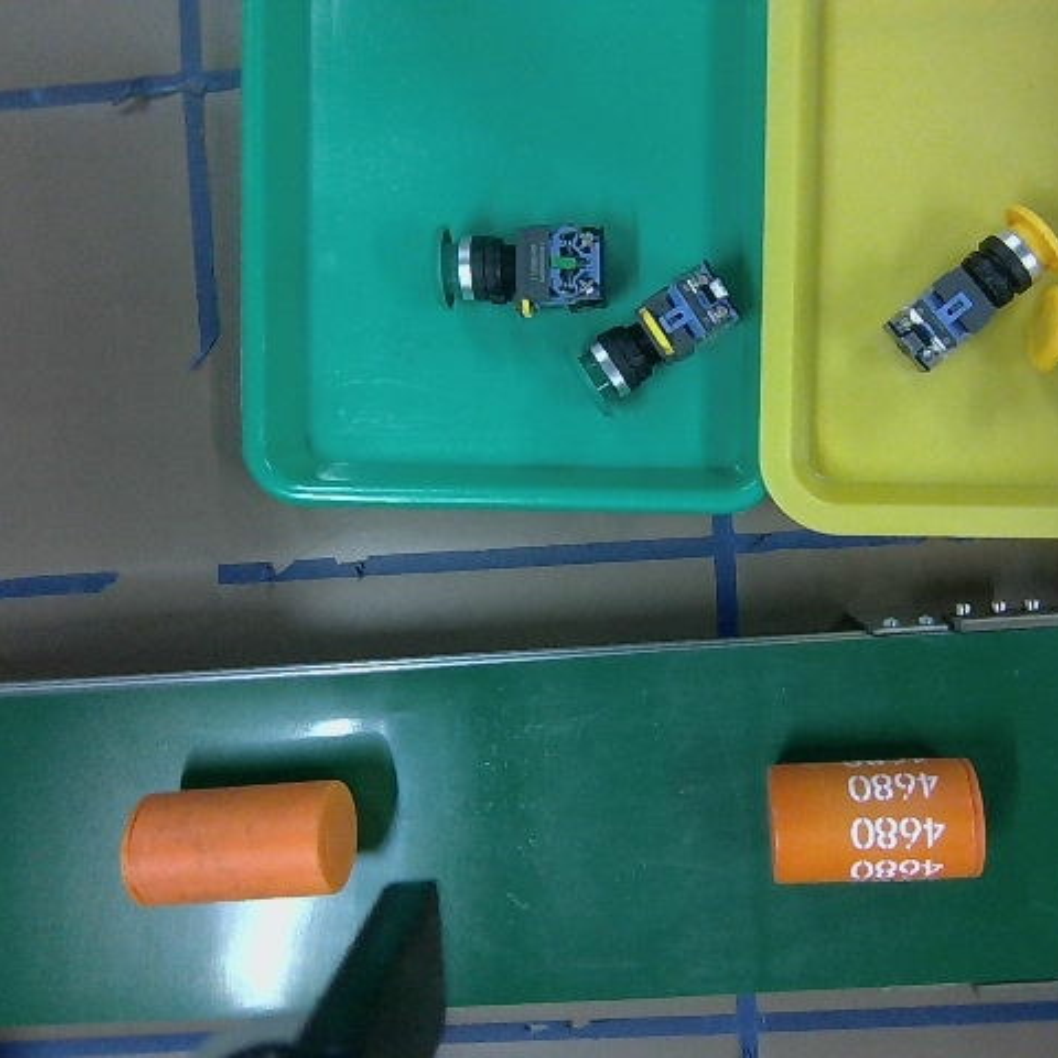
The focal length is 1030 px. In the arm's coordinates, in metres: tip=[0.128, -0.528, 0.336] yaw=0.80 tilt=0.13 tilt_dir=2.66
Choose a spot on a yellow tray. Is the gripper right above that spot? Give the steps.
Yellow tray: pixel (953, 91)
Where the gripper would land: (725, 672)
Offset right in the image ~ 0.113 m
Offset up in the image ~ 0.262 m
Image right, in the arm's axes = (cos(yaw), sin(yaw)) = (cos(0.80), sin(0.80)) = (0.697, 0.717)
Image up, in the arm's axes = (-sin(yaw), cos(yaw)) = (-0.717, 0.697)
Move = offset right * image right + offset up * image up = 0.113 * (0.697, 0.717) + 0.262 * (-0.717, 0.697) = (-0.109, 0.264) m
New position = tip + move = (0.128, -0.528) + (-0.109, 0.264) = (0.019, -0.264) m
Length of the move = sqrt((-0.109)**2 + 0.264**2) = 0.286 m
Lined up (within 0.02 m)? 0.286 >= 0.02, so no
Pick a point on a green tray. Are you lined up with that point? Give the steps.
Green tray: pixel (360, 133)
Where the gripper would land: (725, 672)
Offset right in the image ~ -0.167 m
Offset up in the image ~ 0.253 m
Image right, in the arm's axes = (cos(yaw), sin(yaw)) = (cos(0.80), sin(0.80)) = (0.697, 0.717)
Image up, in the arm's axes = (-sin(yaw), cos(yaw)) = (-0.717, 0.697)
Move = offset right * image right + offset up * image up = -0.167 * (0.697, 0.717) + 0.253 * (-0.717, 0.697) = (-0.298, 0.057) m
New position = tip + move = (0.128, -0.528) + (-0.298, 0.057) = (-0.170, -0.471) m
Length of the move = sqrt((-0.298)**2 + 0.057**2) = 0.303 m
Lined up (within 0.02 m)? 0.303 >= 0.02, so no
